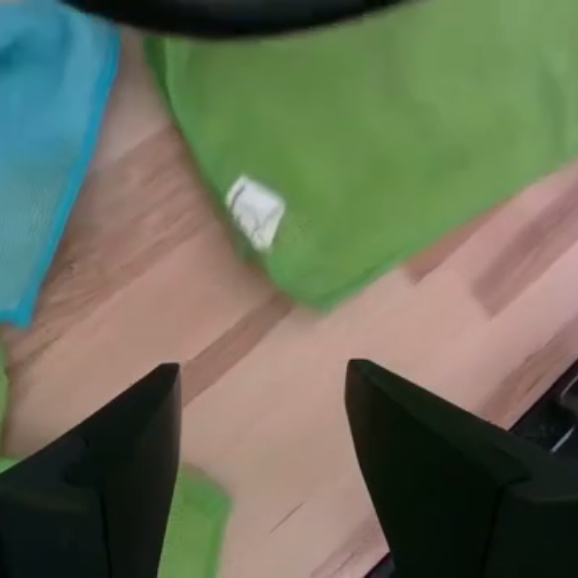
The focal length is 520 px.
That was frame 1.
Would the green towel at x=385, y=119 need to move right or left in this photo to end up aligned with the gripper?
left

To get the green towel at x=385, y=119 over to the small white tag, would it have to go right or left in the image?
left

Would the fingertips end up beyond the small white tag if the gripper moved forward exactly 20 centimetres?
Yep.

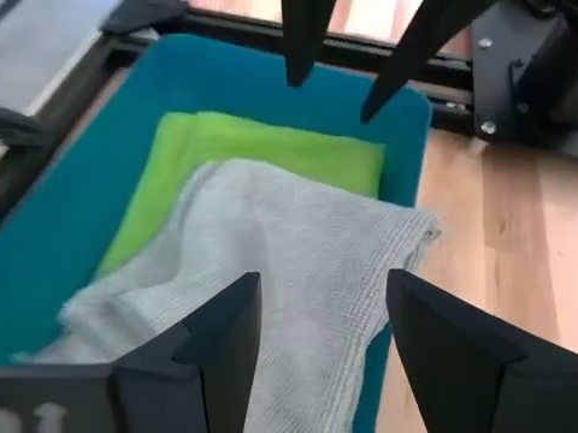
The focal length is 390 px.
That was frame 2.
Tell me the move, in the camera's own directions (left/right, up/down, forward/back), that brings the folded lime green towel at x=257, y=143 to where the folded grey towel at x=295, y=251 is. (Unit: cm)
right: 2.5; down: 7.0; back: 8.0

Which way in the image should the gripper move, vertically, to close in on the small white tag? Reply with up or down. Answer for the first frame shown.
up

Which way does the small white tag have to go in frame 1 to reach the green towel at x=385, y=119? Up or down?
up

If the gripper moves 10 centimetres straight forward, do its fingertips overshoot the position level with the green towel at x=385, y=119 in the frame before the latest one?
Nope.

